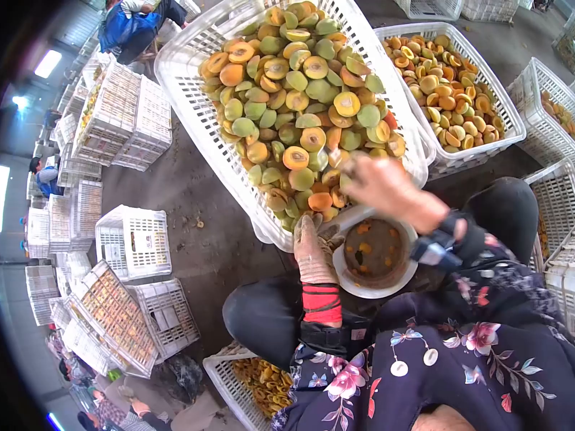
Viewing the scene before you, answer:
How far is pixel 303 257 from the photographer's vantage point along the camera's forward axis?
1.201 ft

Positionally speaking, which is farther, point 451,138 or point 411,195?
point 451,138

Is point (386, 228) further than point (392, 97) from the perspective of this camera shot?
Yes

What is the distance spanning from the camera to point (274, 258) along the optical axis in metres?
0.864

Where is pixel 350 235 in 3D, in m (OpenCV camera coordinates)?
(0.223, 0.070, 0.755)

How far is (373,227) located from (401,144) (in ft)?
1.280

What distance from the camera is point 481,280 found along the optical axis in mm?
199

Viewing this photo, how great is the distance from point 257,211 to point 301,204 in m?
0.099

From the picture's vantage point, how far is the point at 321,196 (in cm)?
44.2

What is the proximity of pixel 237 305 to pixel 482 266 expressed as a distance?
0.401 m

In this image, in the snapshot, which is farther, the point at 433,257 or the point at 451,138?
the point at 451,138

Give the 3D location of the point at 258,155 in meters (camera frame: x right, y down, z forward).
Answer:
(-0.063, -0.123, 0.443)

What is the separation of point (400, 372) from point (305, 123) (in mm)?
404

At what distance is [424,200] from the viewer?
10.44 inches

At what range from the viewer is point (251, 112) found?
388 mm

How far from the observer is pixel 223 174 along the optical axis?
394 mm

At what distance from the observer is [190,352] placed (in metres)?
1.027

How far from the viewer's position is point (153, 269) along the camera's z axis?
92.7cm

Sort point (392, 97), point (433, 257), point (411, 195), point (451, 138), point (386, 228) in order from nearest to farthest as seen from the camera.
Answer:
point (433, 257), point (411, 195), point (392, 97), point (451, 138), point (386, 228)

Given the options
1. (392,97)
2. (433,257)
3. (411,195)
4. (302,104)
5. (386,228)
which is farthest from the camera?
(386,228)

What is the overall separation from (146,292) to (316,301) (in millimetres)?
914

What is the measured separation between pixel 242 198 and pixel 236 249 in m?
0.551

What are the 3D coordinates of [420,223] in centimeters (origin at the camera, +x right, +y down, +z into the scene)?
(18.4, 1.0, 26.8)
